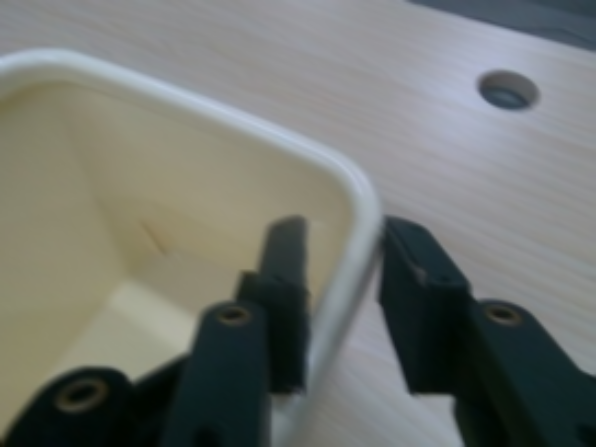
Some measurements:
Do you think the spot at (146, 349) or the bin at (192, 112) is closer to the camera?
the bin at (192, 112)
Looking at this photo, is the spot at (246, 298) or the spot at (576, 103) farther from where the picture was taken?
the spot at (576, 103)
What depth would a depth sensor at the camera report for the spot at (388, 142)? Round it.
approx. 0.31 m
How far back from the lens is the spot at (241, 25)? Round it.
approx. 0.40 m
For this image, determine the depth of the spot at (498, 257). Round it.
approx. 0.26 m
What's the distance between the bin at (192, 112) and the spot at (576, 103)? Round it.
approx. 0.33 m
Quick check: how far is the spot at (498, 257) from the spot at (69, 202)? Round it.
approx. 0.25 m
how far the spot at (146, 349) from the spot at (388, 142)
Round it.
approx. 0.22 m
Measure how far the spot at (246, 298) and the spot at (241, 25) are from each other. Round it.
approx. 0.39 m
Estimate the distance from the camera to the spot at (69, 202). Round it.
approx. 0.20 m
